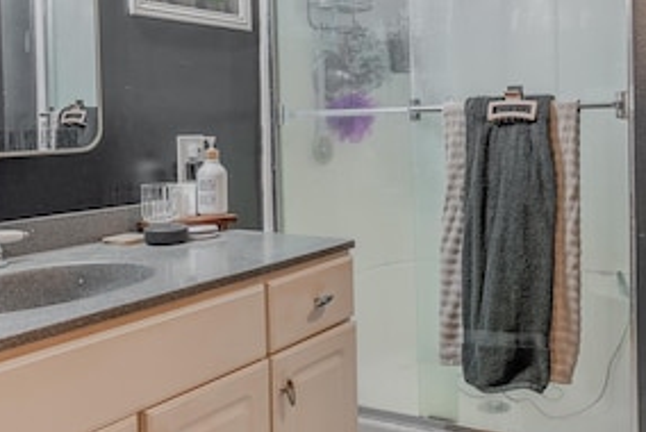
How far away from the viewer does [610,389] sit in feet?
6.62

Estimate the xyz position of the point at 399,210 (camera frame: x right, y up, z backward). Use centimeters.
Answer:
(27, 2, -242)

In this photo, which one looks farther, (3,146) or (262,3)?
(262,3)

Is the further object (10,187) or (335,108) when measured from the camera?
(335,108)

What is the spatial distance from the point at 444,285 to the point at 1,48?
128 centimetres

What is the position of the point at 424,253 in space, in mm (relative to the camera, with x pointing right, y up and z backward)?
(342, -120, -2351)

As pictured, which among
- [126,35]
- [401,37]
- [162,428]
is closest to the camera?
[162,428]

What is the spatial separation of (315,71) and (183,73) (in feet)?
1.57

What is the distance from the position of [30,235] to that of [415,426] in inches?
47.8

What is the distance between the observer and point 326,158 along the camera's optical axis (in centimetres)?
245

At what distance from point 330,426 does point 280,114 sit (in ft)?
3.44

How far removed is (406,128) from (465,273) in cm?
54

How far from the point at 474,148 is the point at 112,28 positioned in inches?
39.8

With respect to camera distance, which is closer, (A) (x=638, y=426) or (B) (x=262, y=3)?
(A) (x=638, y=426)

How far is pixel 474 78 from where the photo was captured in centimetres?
216

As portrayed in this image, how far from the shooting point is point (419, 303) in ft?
7.88

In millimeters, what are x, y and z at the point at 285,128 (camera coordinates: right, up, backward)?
(-112, 296, -2407)

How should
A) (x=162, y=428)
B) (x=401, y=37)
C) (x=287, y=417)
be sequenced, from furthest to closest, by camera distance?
1. (x=401, y=37)
2. (x=287, y=417)
3. (x=162, y=428)

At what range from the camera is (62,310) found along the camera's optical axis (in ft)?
4.15

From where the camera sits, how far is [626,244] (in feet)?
6.26

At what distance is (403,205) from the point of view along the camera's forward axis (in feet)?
7.88

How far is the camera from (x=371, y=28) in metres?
2.35

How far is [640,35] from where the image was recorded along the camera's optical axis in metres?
1.55
